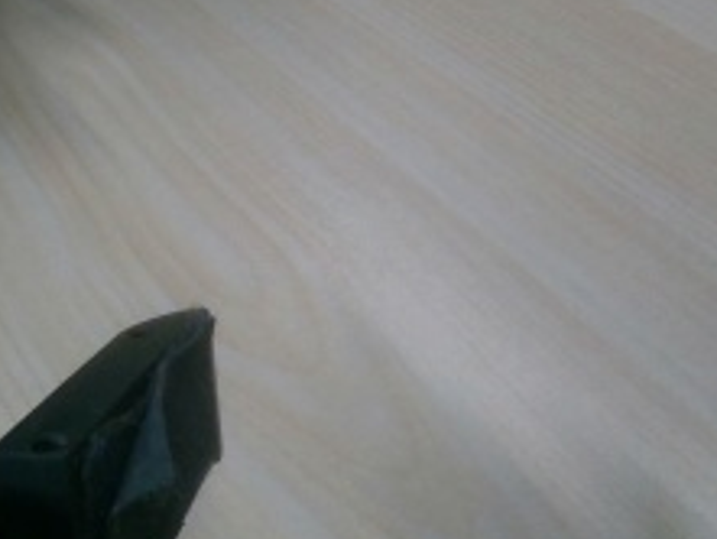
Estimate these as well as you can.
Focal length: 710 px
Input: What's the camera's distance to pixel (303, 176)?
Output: 17.8 centimetres from the camera.
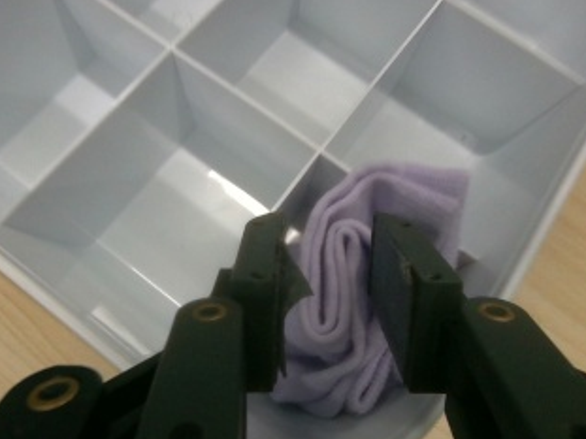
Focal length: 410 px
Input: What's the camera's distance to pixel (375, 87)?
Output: 14.4 centimetres from the camera.
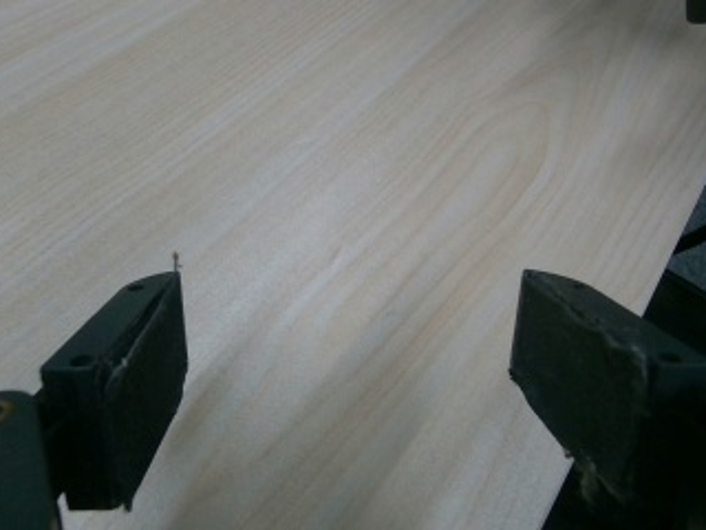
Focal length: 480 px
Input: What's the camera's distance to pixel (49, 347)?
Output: 11.3 centimetres from the camera.
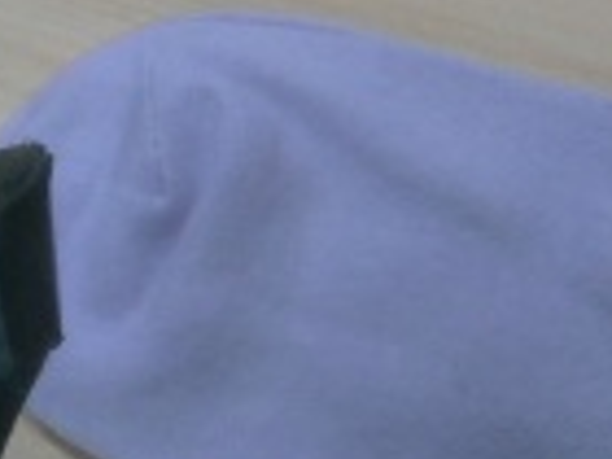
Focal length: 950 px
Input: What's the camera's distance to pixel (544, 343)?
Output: 14.6 centimetres from the camera.
